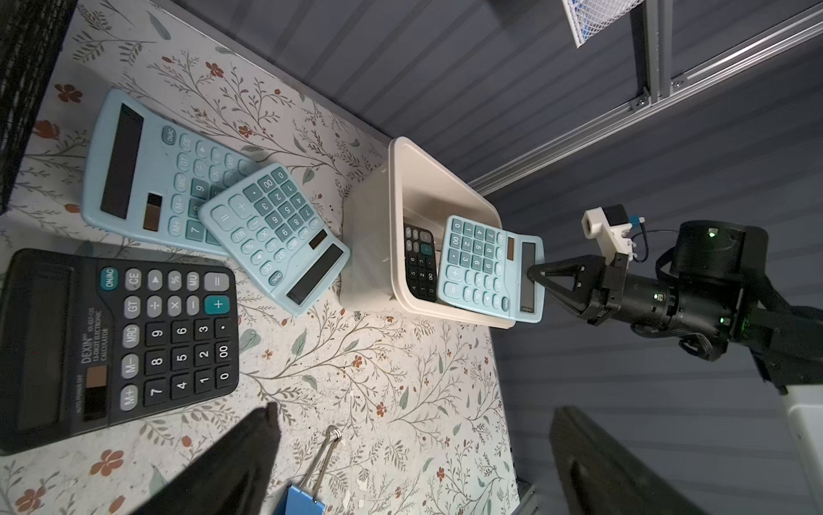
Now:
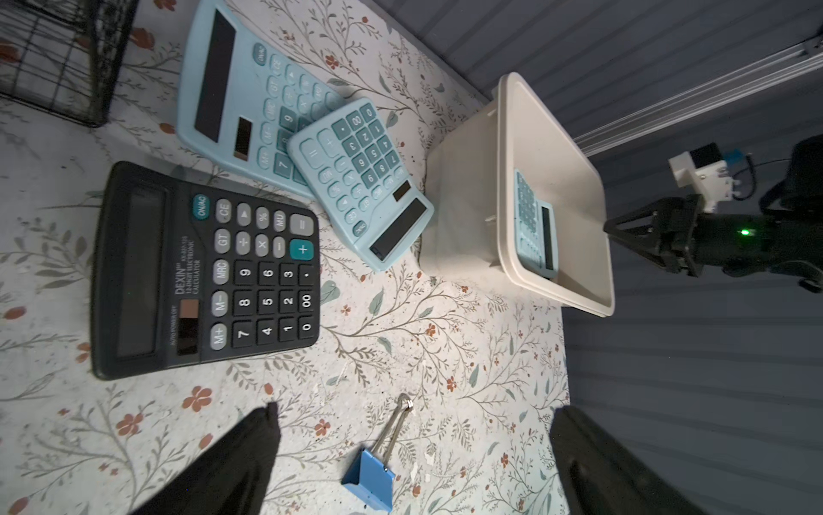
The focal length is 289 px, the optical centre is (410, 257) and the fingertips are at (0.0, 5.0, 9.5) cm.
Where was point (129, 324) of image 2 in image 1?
[31, 398]
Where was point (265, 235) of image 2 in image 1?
[178, 296]
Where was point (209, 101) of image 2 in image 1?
[116, 183]
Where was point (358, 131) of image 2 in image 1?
[270, 193]
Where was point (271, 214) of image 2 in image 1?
[183, 276]
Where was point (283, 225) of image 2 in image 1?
[197, 284]
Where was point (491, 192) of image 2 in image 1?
[386, 237]
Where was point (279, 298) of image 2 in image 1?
[194, 352]
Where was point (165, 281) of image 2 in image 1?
[70, 352]
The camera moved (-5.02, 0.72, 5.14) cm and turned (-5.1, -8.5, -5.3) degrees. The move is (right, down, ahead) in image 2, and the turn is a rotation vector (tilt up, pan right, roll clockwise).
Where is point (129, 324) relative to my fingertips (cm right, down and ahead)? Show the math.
Same point in image 1: (31, 398)
Lens distortion: small
Corrected for the turn = (31, 398) rotated by (5.1, 8.5, 5.3) degrees = (130, 322)
Disparity in y = 322 - 324 = -2 px, too small to triangulate
Estimated depth ≈ 16.6 cm
Right of the camera ≈ -16.2 cm
Down from the camera ≈ 3.6 cm
Offset = (right, down, depth) - fingertips = (-16.2, 3.6, 16.6) - (0.0, 5.0, 9.5) = (-16.2, -1.4, 7.1) cm
If I closed now, would that point be between the fingertips? no
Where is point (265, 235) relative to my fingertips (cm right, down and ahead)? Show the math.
Same point in image 1: (178, 296)
Lens distortion: small
Corrected for the turn = (178, 296) rotated by (5.1, 8.5, 5.3) degrees = (241, 250)
Disparity in x = 241 - 265 = -24 px
Pixels from centre = 241 - 410 = -169 px
Depth = (focal length × move right - pixels from centre × move ahead) / disparity = (289 × (-5.02) - (-169) × 5.14) / (-24) = (-1450.78 - (-868.66)) / (-24) = -582.12 / (-24) = 24.3 cm
Right of the camera ≈ -12.3 cm
Down from the camera ≈ -1.7 cm
Offset = (right, down, depth) - fingertips = (-12.3, -1.7, 24.3) - (0.0, 5.0, 9.5) = (-12.3, -6.7, 14.8) cm
If I closed now, would that point be between the fingertips? no
